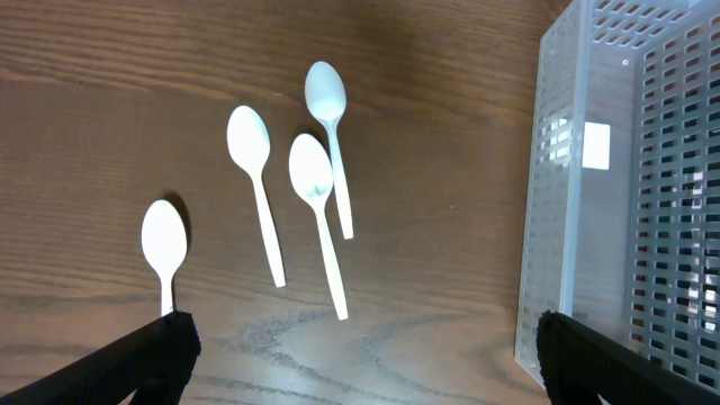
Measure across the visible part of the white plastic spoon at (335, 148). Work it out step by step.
Actual size ≈ 16.5 cm
Opposite edges: (318, 62), (353, 234)
Size in the image = √((353 - 318)² + (234 - 62)²) = 176 px
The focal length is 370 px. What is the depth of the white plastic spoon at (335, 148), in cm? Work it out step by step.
Depth = focal length · actual size / size in the image = 370 · 16.5 / 176 = 34.7 cm
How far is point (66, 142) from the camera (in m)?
0.325
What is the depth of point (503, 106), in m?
0.355
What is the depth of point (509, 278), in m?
0.341
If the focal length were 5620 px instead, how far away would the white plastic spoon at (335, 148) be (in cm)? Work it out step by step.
Depth = focal length · actual size / size in the image = 5620 · 16.5 / 176 = 526.9 cm
